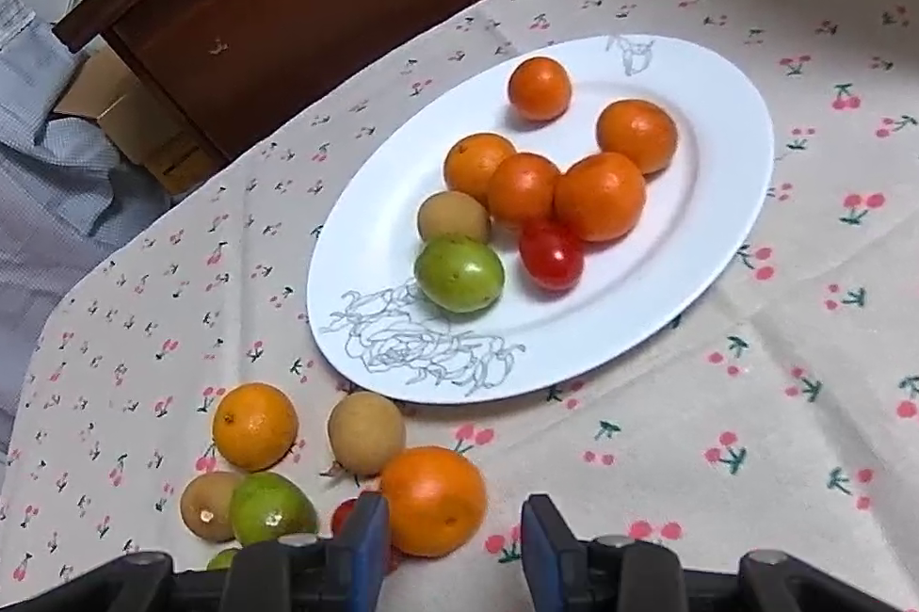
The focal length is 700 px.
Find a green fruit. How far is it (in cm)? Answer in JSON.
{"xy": [459, 275], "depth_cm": 24.6}
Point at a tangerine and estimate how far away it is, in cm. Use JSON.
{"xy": [601, 194], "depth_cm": 23.1}
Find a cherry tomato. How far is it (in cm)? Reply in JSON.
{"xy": [549, 249], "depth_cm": 23.5}
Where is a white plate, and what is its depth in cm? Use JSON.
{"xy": [376, 326], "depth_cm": 27.2}
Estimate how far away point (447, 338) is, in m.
0.252
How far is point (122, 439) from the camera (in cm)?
34.3
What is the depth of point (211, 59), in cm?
47.5
